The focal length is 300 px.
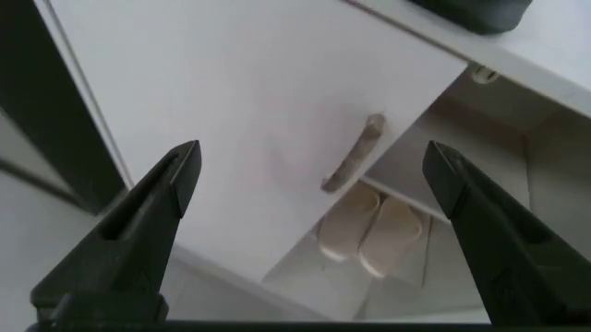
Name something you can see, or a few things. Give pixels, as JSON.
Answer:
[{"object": "door handle", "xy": [355, 151]}]

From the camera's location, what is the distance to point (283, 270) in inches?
28.10

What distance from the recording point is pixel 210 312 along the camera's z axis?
74.5 centimetres

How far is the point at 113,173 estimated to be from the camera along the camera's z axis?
2.717 ft
